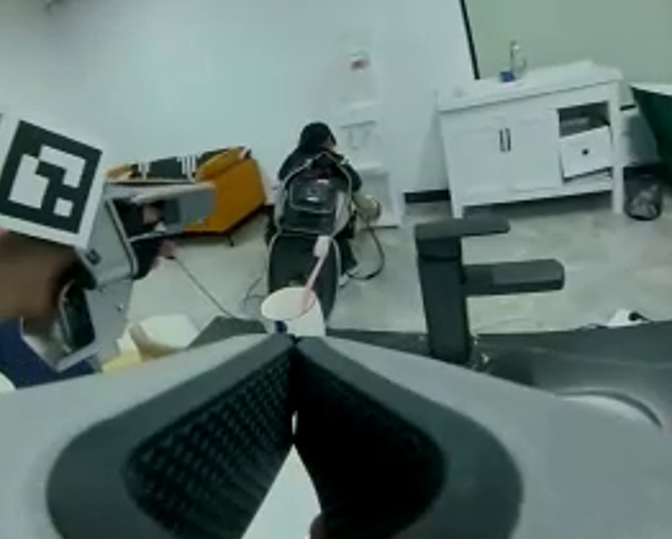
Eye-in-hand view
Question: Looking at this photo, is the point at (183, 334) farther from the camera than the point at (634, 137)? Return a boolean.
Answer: false

